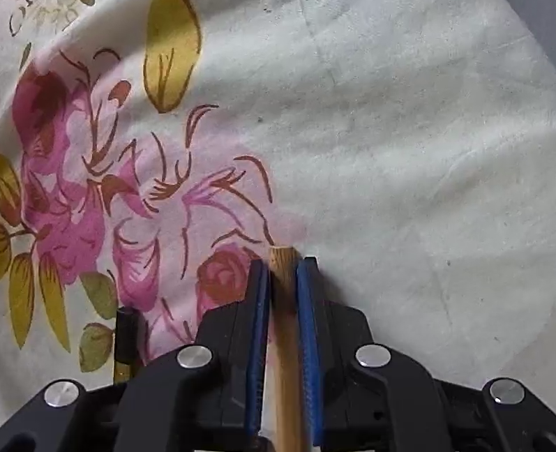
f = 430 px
Prompt: distance from camera to the dark-tipped chopstick at (125,336)? Tell me briefly.
Response: 0.147 m from the camera.

Prompt: Estimate the distance between the camera and the white cloth at (361,57). Tell me briefly.
Response: Estimated at 0.117 m.

Prompt: Estimate how far the white cloth at (361,57) lies from the dark-tipped chopstick at (125,336) in the physical scene. Tell me briefly.
Response: 0.124 m

Prompt: Find the depth of the spot at pixel (151,319). Tell me briefly.
Response: Somewhere near 0.146 m.

Prompt: Which is farther from the spot the photo was taken from, the spot at pixel (506,411) or the spot at pixel (121,99)? Tell me briefly.
Response: The spot at pixel (121,99), by depth.

